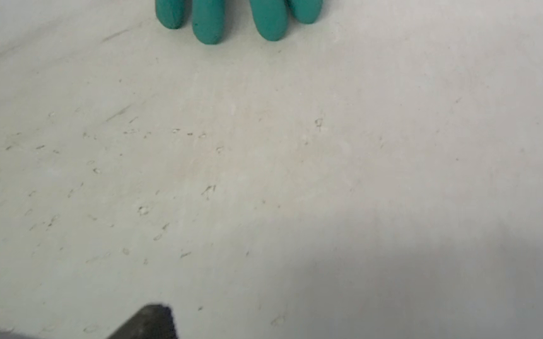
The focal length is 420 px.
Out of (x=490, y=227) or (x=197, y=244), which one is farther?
(x=197, y=244)

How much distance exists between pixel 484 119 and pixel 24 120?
0.700 ft

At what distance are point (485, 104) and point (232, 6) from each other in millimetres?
149

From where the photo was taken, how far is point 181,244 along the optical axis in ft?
0.575

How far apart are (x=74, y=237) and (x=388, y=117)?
13.0 cm

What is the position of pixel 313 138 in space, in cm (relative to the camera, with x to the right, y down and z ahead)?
(1.9, -1.3, 18.3)

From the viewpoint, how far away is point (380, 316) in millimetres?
143

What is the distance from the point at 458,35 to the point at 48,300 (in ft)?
0.642

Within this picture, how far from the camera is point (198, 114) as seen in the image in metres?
0.206

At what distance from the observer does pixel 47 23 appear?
0.890 feet

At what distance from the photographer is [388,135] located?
174 mm

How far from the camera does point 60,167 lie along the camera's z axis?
209 mm

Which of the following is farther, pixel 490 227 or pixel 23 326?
pixel 23 326

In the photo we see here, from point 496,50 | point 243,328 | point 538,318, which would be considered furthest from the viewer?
point 496,50

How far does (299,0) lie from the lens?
210 mm

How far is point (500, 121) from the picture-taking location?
0.163m

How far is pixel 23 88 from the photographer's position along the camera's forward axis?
0.800ft

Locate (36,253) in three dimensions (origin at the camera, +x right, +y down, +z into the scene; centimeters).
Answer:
(-8.4, 2.6, 19.0)

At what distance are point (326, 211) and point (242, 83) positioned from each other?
7.8cm

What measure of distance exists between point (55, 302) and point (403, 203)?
4.93 inches

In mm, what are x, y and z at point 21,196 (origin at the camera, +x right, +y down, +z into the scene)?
(-99, 7, 206)

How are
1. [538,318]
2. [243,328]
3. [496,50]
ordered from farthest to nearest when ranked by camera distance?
[496,50] → [243,328] → [538,318]
